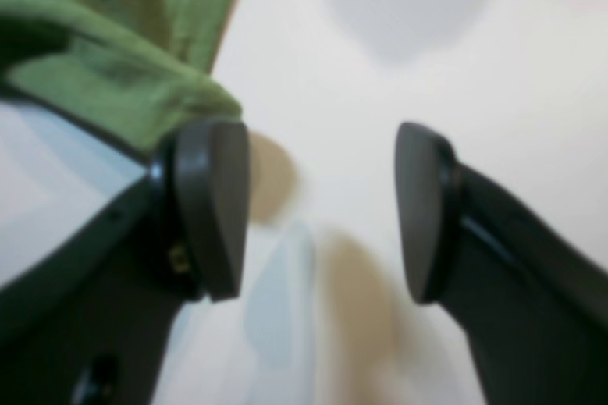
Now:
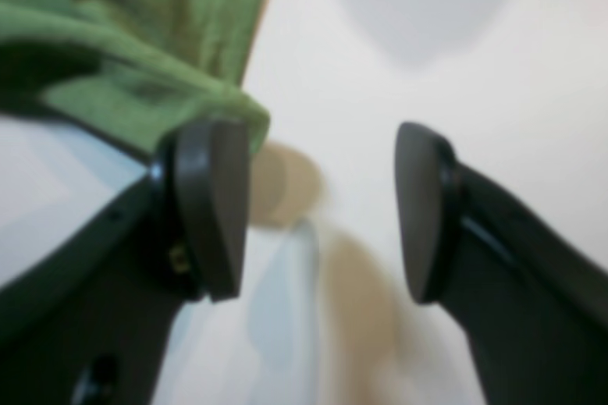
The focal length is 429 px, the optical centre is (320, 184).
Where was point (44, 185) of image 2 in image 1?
[27, 174]
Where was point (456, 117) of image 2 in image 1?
[445, 109]
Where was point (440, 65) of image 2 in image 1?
[429, 57]
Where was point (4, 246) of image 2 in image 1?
out of view
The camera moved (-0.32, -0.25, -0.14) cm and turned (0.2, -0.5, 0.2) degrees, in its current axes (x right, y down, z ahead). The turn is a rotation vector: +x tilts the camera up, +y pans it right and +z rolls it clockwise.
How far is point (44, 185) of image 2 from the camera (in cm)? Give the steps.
Same point in image 1: (27, 174)
Lens distortion: small
Without the rotation = (27, 174) rotated by (-0.2, 0.5, -0.2) degrees = (32, 177)
Disparity in x = 32 - 44 = -12 px
Pixels from centre = 32 - 320 = -288 px
Depth = (focal length × move right - pixels from centre × move ahead) / disparity = (429 × (-0.32) - (-288) × (-0.14)) / (-12) = (-137.28 - 40.32) / (-12) = -177.6 / (-12) = 14.8 cm
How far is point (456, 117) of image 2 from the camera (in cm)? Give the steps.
Same point in image 1: (445, 109)
Lens distortion: small
Without the rotation = (445, 109) rotated by (-0.2, 0.5, -0.2) degrees = (449, 110)
Disparity in x = 449 - 456 = -7 px, too small to triangulate
Depth by eye ≈ 17.1 cm
